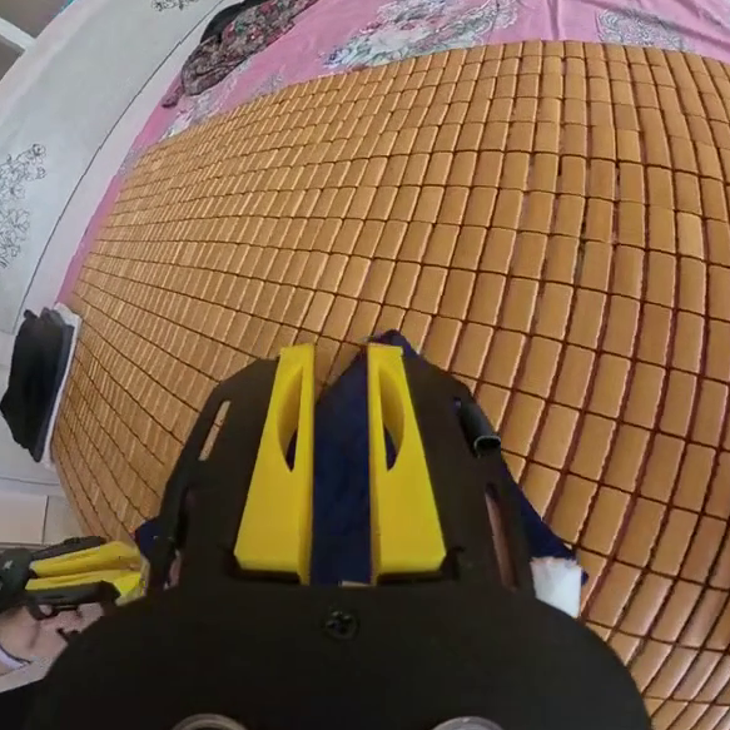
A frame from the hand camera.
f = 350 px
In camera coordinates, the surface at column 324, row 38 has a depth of 482 millimetres.
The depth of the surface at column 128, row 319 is 492 millimetres.
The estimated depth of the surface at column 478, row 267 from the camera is 250 millimetres.
